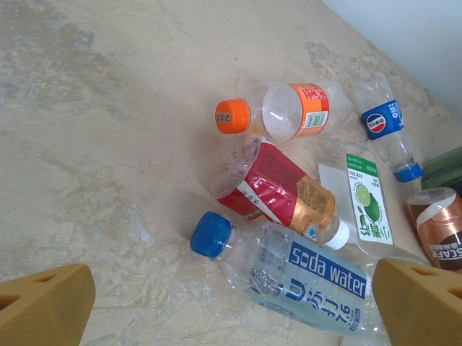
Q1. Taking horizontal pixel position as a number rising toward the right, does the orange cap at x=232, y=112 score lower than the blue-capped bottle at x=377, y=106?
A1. yes

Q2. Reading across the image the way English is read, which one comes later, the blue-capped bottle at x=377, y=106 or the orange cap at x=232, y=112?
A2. the blue-capped bottle

